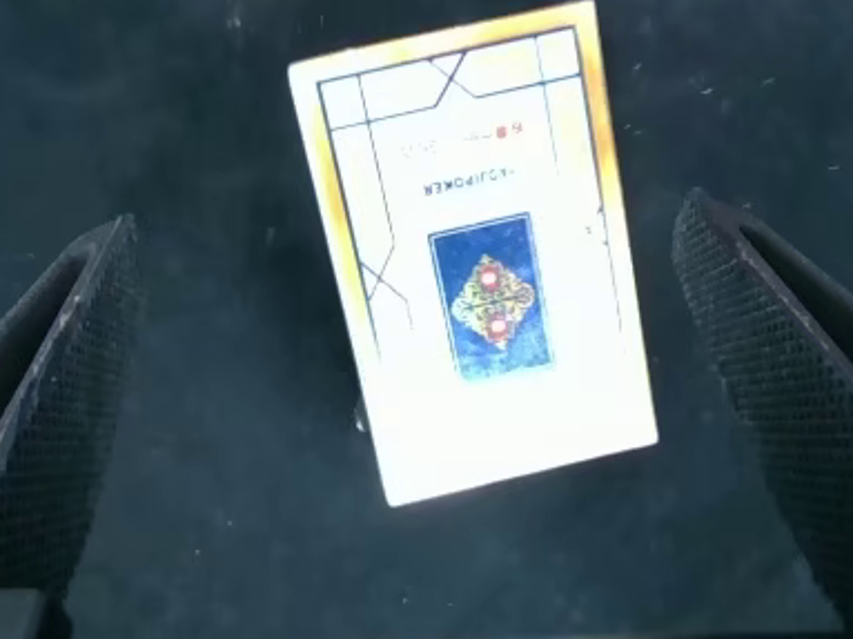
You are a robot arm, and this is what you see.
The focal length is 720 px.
How wide should I open the fingers to get around the card box? In inches, please. Roughly is fine.
2

Please estimate the real-world length of the card box, taking its longest visible dimension. In inches, please. Roughly is fine.
4

Checking: how far is the card box from my camera right now? In inches, please. Roughly is fine.
6

